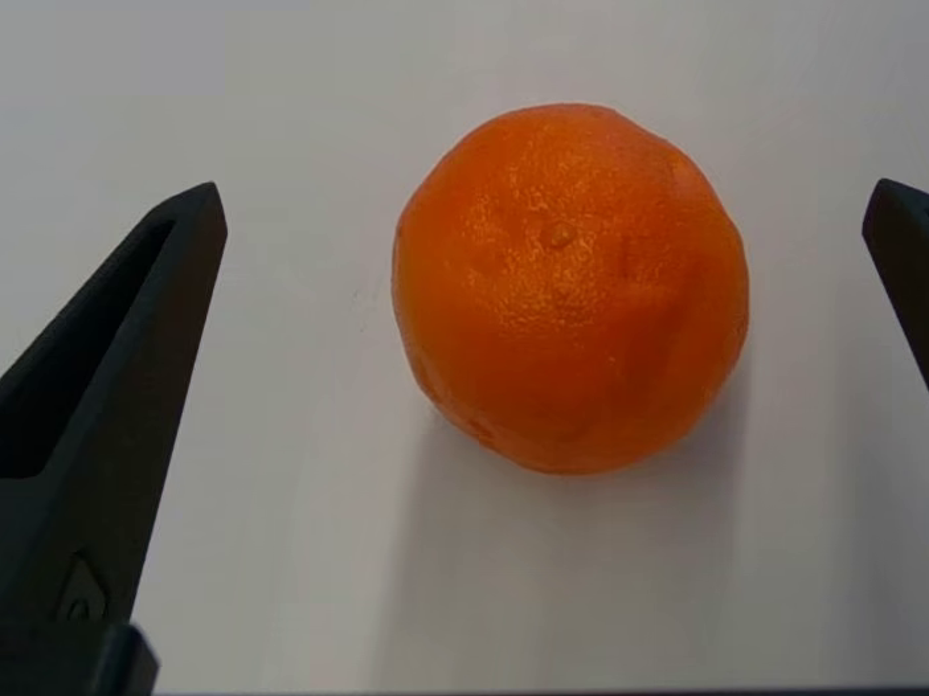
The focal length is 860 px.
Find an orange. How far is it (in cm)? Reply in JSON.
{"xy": [572, 286], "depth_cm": 14.8}
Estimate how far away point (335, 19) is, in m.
0.27
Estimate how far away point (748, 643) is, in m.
0.19
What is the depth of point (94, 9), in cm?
28.6
